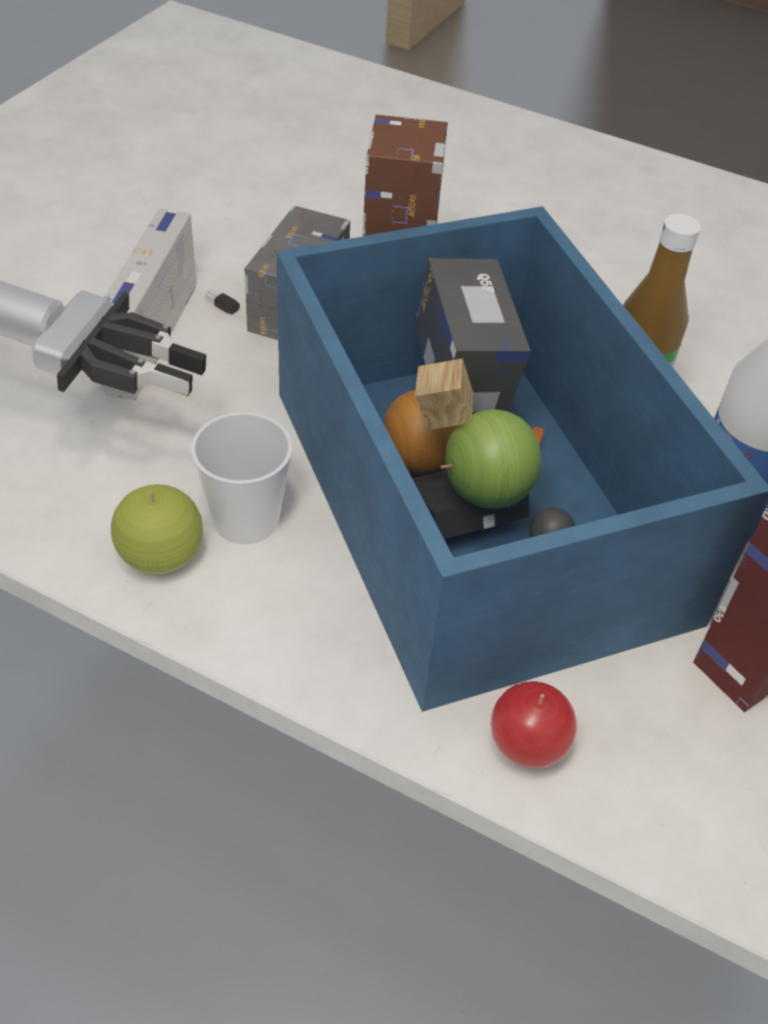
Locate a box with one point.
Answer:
(473,327)

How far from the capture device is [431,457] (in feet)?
3.18

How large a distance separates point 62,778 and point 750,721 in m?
0.96

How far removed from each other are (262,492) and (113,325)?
192mm

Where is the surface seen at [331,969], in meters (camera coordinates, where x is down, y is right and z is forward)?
(0.552, -0.063, 1.319)

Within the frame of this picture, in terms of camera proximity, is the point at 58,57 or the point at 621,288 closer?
the point at 621,288

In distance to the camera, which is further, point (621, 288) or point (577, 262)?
point (621, 288)

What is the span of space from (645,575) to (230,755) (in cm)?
84.4

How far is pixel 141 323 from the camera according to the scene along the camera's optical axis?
929 millimetres

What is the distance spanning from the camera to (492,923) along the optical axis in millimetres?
1367

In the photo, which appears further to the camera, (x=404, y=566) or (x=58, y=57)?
(x=58, y=57)

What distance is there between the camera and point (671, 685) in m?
0.88

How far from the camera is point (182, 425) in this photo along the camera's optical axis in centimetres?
104.5

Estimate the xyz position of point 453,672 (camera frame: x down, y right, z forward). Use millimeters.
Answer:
(121, 52, 822)

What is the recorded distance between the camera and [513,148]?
141.8 centimetres

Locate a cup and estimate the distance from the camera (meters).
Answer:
(243, 459), 0.959 meters

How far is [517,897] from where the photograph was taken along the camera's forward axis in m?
1.39

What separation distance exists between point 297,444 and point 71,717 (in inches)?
27.49

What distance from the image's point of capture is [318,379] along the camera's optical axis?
917 millimetres
